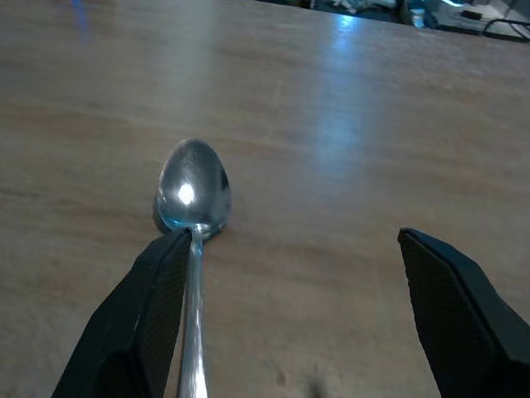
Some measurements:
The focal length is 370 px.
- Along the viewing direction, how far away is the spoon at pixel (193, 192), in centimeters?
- 18.7 cm.
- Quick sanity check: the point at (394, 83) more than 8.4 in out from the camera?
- Yes.
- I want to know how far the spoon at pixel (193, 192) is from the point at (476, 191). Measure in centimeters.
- 18.0 cm.
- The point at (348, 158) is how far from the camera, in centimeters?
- 25.2 cm.
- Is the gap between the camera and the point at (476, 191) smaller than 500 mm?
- Yes.
